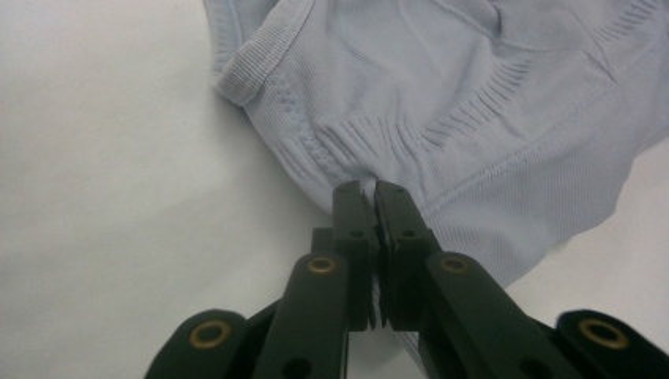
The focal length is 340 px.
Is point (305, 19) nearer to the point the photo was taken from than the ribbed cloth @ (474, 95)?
yes
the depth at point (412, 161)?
Somewhere near 14.2 centimetres.
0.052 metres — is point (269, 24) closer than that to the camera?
no
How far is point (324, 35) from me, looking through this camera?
15.3 centimetres, roughly.
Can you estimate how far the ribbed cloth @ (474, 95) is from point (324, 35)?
I get 8.2 centimetres.
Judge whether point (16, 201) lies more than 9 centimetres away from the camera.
yes
